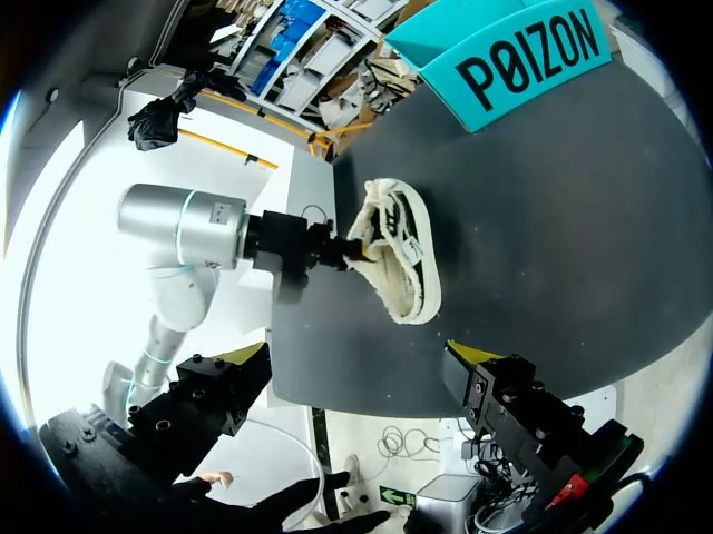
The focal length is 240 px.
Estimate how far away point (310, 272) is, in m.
0.622
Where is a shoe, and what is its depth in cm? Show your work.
Position in the image: (392, 225)
Edges: (345, 260), (432, 246)
Span in pixels = √((432 − 345)² + (260 − 246)²) = 88 px
Actual span ≈ 12.7 cm
Distance from the camera = focal length × actual span / span in pixels = 240 × 12.7 / 88 = 34.6 cm
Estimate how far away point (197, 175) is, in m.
1.490
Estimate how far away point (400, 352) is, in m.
0.350
